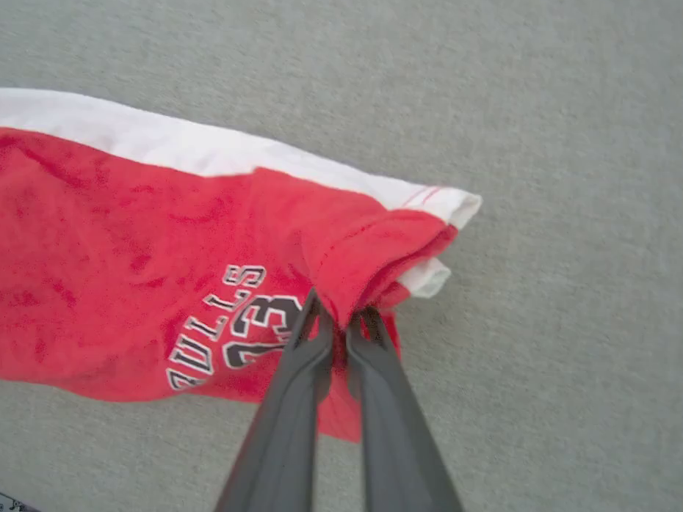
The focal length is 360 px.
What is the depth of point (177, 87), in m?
0.208
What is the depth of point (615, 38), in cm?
20.7
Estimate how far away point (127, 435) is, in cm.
18.1
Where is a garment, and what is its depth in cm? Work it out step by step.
Position in the image: (110, 238)
Edge pixels: (123, 401), (182, 120)
Apparent size = √((182 - 123)² + (401 - 120)²) = 287 px
Actual size ≈ 14.4 cm
Depth = focal length × actual size / apparent size = 360 × 14.4 / 287 = 18.1 cm
